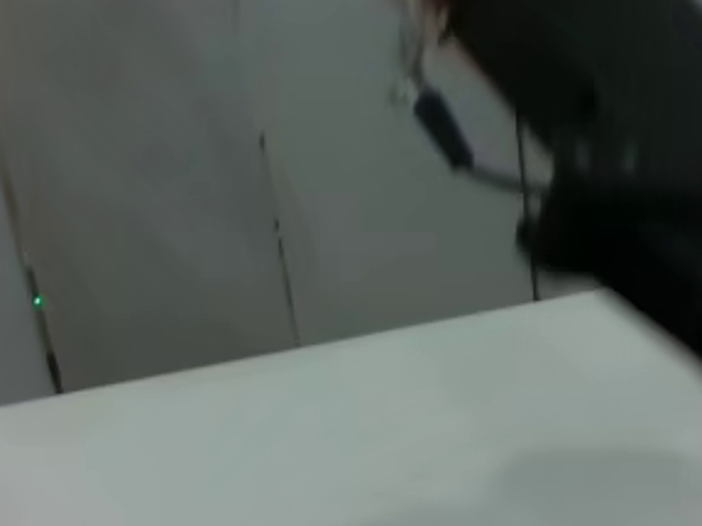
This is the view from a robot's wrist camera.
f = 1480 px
Compute the depth of pixel (321,282) in camera coordinates.
Roughly 217 cm

Pixel (23,326) to pixel (248,211), how far?
Roughly 36 cm

Tell me the distance between the camera and pixel (238,329).
Roughly 219 cm

Not the pixel distance, the real one: how far is pixel (238,329) from pixel (321,282)?
Roughly 14 cm

What's the range from the camera to pixel (23,326)?
Roughly 211 cm

How far apart, point to point, are pixel (108,33) and pixel (355,59)?
Roughly 34 cm

Can you tell how far pixel (108,33) is from the camera?
Roughly 204 cm

Range to pixel (160,148)?
Roughly 209 cm

